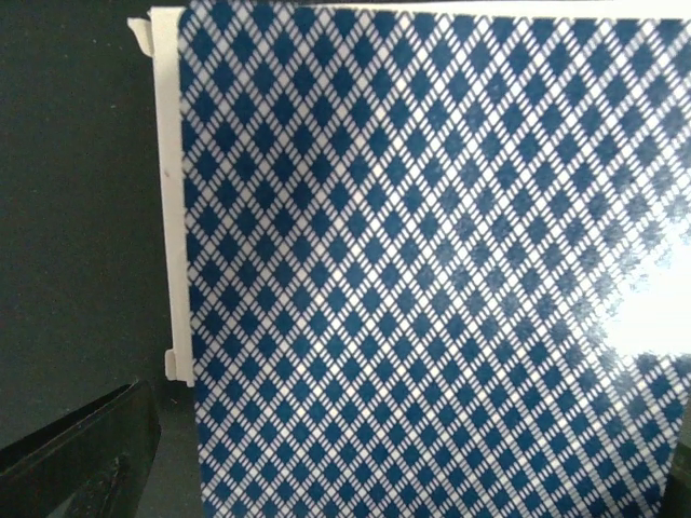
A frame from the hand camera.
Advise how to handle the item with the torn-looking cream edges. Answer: Grip it gently by its sides and avoid catching or bending the small tabs at its corners.
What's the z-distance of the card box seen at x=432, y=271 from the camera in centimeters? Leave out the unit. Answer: 5.1
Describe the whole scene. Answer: A blue and white diamond-patterned panel with cream edging fills most of the close-up view, with a bright glare on its right side. It lies over a dark surface, and a dark gripper finger shows at the lower left.
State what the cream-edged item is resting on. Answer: A dark, flat surface
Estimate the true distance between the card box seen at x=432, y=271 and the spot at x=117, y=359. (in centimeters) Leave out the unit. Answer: 8.1
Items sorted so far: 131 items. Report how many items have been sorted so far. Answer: So far, 131 items have been sorted.
